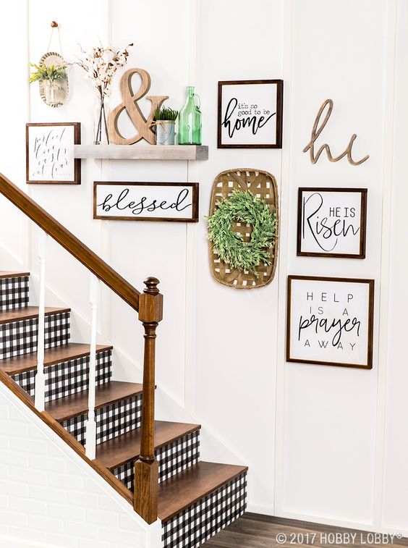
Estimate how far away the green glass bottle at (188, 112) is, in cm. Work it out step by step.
Endpoints: (191, 86), (189, 145)
Physical size ≈ 29.1 cm
Size in the image = √((191 - 189)² + (145 - 86)²) = 59 px
Focal length ≈ 770 px
Distance = focal length · physical size / size in the image = 770 · 29.1 / 59 = 379.8 cm
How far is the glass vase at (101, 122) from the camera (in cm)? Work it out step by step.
Endpoints: (101, 99), (101, 144)
Physical size ≈ 23.4 cm
Size in the image = 144 - 99 = 45 px
Distance = focal length · physical size / size in the image = 770 · 23.4 / 45 = 400.4 cm
